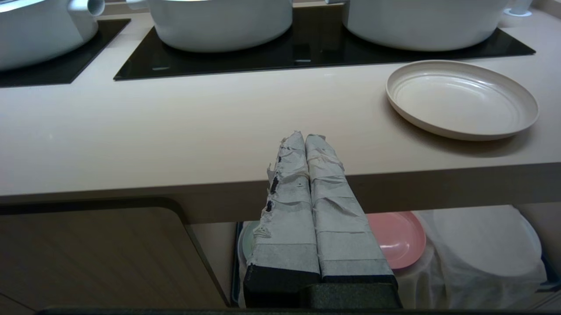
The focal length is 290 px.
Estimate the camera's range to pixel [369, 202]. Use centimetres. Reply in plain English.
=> Measured from the camera, pixel [369, 202] is 36.8 cm away.
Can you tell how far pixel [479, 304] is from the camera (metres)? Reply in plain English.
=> Pixel [479, 304] appears at a camera distance of 0.671 m.
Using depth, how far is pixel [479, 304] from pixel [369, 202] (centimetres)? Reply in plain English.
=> The estimated distance from pixel [369, 202] to pixel [479, 304] is 55.6 cm.
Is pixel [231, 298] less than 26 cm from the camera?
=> nope
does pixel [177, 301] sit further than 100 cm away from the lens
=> nope
